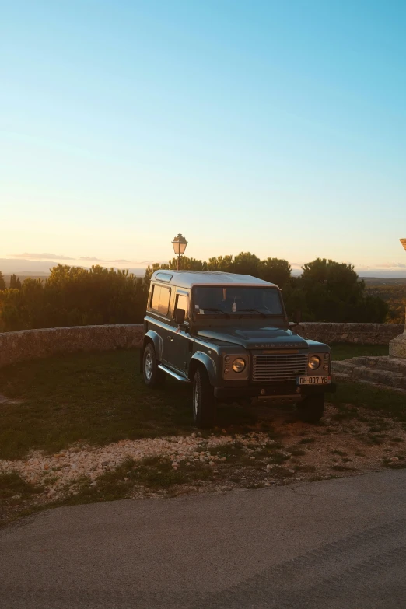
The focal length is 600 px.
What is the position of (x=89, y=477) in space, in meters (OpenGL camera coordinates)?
(-1.19, -1.82, -6.32)

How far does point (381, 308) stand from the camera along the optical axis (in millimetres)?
27703

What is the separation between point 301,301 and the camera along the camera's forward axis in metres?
26.0

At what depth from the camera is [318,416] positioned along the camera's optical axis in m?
8.91

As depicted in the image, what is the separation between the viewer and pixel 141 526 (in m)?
4.93

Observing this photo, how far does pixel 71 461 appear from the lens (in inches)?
270

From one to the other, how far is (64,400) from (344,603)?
24.3 ft

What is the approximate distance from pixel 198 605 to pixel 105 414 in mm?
5826

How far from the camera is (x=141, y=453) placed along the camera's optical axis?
7180mm

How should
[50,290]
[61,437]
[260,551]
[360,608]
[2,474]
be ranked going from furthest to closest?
1. [50,290]
2. [61,437]
3. [2,474]
4. [260,551]
5. [360,608]

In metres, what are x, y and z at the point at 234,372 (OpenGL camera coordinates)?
(0.42, -0.92, -8.11)

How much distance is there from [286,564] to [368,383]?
838 centimetres

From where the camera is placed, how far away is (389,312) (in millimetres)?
29172

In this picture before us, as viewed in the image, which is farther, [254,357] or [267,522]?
[254,357]

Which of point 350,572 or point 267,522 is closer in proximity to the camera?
point 350,572

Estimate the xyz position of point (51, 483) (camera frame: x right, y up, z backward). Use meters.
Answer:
(-1.55, -1.83, -6.16)

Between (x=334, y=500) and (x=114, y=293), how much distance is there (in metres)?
19.6

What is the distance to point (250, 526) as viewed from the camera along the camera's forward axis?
4.91m

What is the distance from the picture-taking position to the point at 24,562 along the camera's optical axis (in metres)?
4.27

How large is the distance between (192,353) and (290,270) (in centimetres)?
2237

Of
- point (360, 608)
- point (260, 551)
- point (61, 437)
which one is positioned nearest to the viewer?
point (360, 608)

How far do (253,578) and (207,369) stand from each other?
4500mm

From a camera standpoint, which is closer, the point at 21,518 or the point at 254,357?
the point at 21,518
